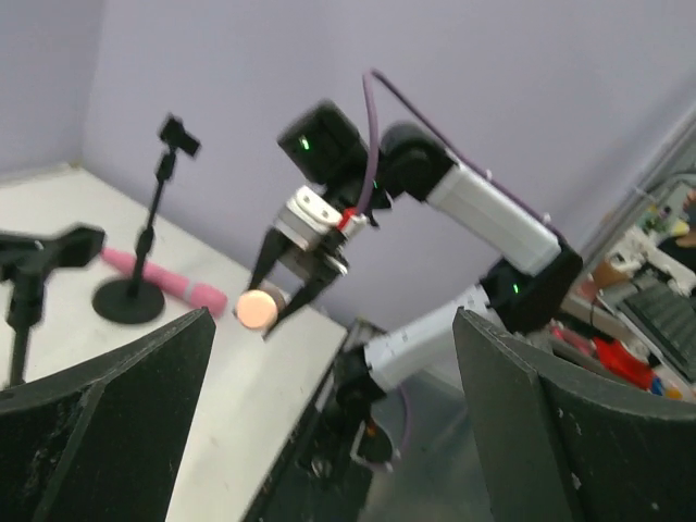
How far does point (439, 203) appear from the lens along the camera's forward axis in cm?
46.4

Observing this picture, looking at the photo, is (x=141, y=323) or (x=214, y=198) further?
(x=214, y=198)

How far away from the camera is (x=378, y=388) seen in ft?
2.007

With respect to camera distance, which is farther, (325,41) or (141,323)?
(325,41)

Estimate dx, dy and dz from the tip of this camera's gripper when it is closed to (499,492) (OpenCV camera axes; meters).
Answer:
(0.044, 0.038, -0.044)

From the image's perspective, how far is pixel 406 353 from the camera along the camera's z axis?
1.924 feet

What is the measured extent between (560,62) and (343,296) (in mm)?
600

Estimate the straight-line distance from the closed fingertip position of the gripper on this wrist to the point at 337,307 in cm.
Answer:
82.4

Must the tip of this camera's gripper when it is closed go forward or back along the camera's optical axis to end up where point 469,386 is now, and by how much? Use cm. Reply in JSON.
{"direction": "back", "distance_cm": 1.8}

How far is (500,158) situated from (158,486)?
772 millimetres

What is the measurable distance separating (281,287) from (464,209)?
1.894 feet

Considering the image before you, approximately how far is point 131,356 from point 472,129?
75.8cm

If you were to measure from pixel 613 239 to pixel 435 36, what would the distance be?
1.550ft

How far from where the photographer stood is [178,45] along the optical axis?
82.6 cm

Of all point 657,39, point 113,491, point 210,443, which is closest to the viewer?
point 113,491

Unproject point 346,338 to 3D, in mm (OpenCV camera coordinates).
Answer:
(-9, 152, 895)

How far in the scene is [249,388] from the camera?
67.9 cm

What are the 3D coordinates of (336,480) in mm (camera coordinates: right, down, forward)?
(-21, 310, 614)

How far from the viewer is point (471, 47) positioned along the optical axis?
707mm

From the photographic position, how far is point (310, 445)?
0.639m

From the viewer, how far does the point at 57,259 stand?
315mm

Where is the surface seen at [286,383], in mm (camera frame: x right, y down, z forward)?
(-110, 200, 725)

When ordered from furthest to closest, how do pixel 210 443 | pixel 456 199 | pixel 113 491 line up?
1. pixel 210 443
2. pixel 456 199
3. pixel 113 491

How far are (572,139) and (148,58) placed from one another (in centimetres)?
82.4

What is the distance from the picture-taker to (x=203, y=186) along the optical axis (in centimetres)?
93.2

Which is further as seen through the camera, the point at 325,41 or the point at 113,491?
the point at 325,41

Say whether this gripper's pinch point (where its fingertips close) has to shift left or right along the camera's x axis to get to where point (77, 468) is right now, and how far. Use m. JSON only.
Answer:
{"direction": "left", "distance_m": 0.043}
